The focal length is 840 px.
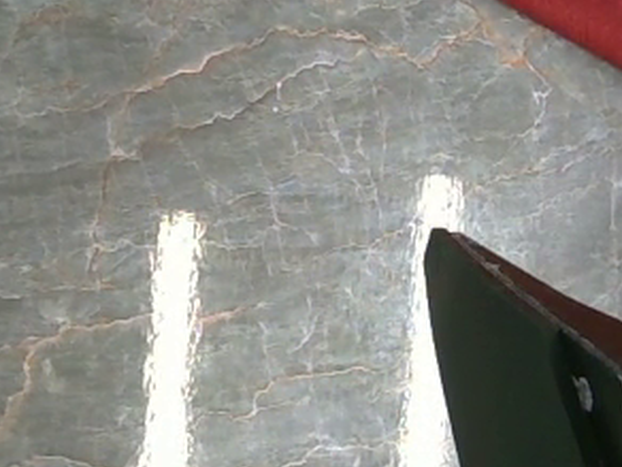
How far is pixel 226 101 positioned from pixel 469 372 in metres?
0.21

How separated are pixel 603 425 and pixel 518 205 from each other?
0.31 meters

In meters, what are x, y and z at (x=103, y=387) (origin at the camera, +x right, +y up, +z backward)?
(-0.077, -0.057, -0.309)

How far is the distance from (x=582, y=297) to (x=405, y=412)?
0.10 metres

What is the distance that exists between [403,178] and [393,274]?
0.04 metres

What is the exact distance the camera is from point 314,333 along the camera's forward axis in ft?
1.14

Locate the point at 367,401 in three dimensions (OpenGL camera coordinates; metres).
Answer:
(0.022, -0.069, -0.361)

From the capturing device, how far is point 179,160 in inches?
12.28

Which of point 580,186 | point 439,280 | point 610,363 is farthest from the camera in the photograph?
point 580,186

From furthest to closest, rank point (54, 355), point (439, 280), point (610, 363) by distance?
point (54, 355)
point (439, 280)
point (610, 363)

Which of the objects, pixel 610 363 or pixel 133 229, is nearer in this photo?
pixel 610 363

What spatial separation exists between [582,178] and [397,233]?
0.10 meters

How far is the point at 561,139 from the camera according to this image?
15.47 inches

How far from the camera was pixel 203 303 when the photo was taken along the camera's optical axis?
1.060 feet

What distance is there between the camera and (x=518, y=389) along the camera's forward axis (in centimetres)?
11.1

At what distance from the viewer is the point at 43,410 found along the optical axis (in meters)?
0.30

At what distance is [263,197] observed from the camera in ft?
1.08

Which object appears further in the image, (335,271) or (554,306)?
(335,271)

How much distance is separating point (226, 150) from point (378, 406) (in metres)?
0.13

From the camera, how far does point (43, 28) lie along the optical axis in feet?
0.93

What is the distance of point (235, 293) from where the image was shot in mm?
329

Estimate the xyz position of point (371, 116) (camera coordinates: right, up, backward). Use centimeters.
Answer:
(2.4, 4.9, -34.7)

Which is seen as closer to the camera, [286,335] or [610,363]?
[610,363]
